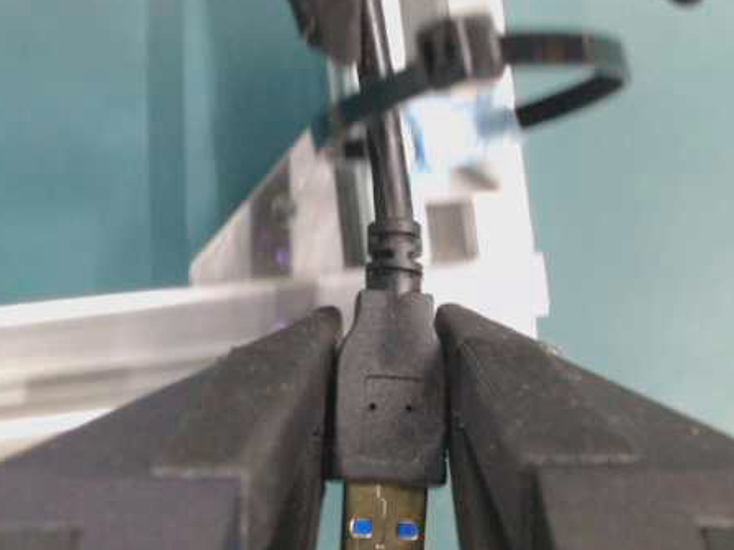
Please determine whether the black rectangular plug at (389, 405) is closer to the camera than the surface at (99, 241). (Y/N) Y
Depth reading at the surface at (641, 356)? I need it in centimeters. The surface at (641, 356) sits about 21 cm away.
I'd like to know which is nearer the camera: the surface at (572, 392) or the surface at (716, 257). The surface at (572, 392), by the look of it.
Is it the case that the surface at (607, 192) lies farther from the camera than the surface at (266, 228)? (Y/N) Y
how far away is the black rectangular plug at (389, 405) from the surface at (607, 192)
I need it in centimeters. Looks like 10 cm.
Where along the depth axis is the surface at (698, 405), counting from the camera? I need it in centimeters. Around 21 cm.
